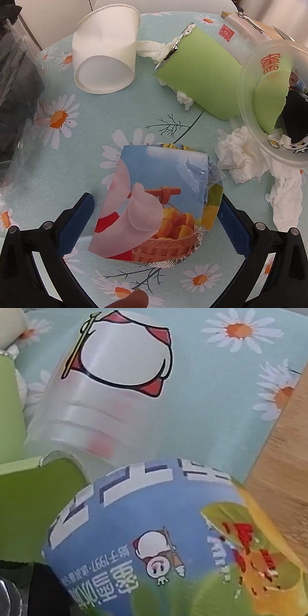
Which has the larger depth value, the spot at (306, 610) or the spot at (68, 324)? -> spot at (68, 324)
Determine the additional camera distance of the spot at (274, 393) over the spot at (80, 591). In centimetres, please. Digits only. -> 9.3
distance from camera to the spot at (264, 538), in centimetres? Digits only. -> 9.9
depth of the spot at (4, 548)
In centimetres, please. Digits only. -> 15.2
please estimate depth for the spot at (231, 428)
In centimetres, please. Digits only. -> 19.0
